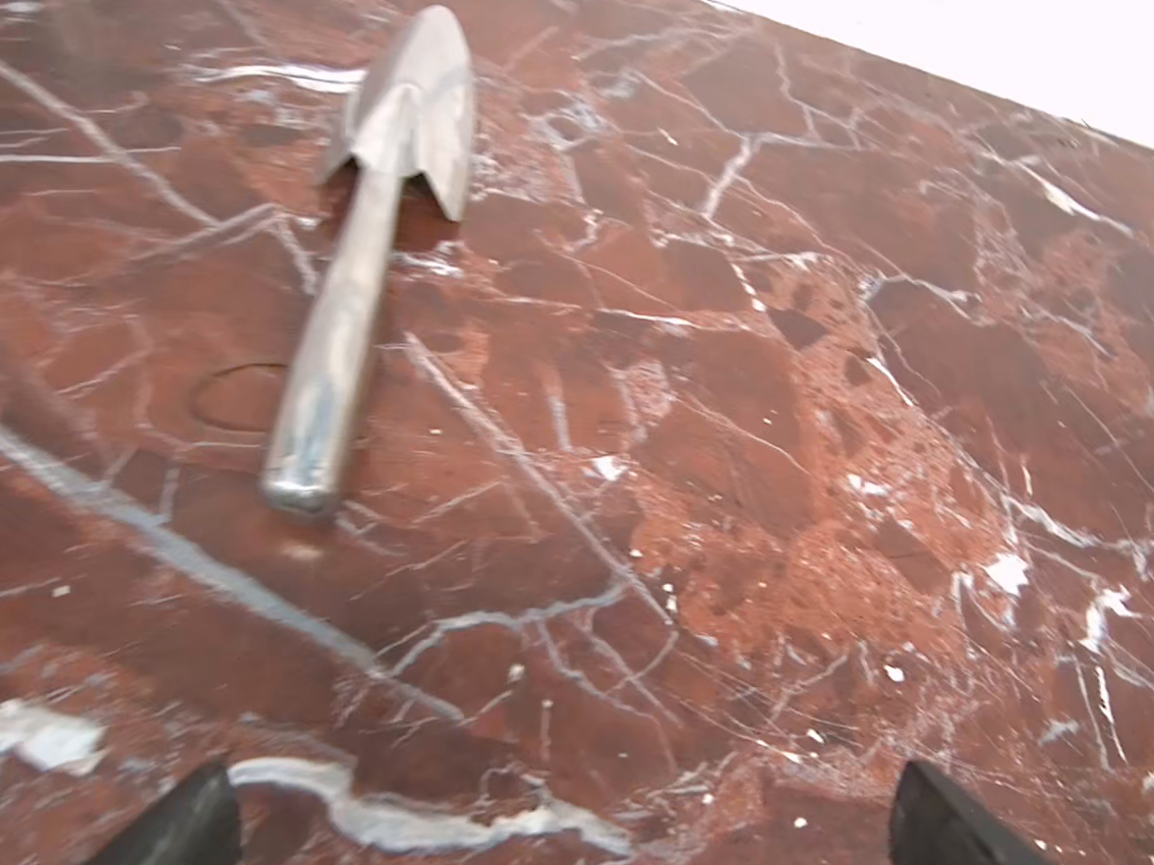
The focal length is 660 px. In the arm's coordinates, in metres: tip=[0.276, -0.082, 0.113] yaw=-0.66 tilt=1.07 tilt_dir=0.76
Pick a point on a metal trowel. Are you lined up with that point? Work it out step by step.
Metal trowel: pixel (405, 130)
Going straight down, the gripper lands at: (457, 848)
Gap right in the picture ≈ -0.044 m
Gap up in the picture ≈ 0.243 m
Picture right, in the arm's axes = (cos(yaw), sin(yaw)) = (cos(-0.66), sin(-0.66)) = (0.790, -0.613)
Picture up, in the arm's axes = (-sin(yaw), cos(yaw)) = (0.613, 0.790)
Move = gap right · picture right + gap up · picture up = -0.044 · (0.790, -0.613) + 0.243 · (0.613, 0.790) = (0.114, 0.219) m
New position = tip + move = (0.276, -0.082) + (0.114, 0.219) = (0.390, 0.137) m
Length of the move = √(0.114² + 0.219²) = 0.247 m
Lined up (within 0.02 m)? 0.247 ≥ 0.02, so no
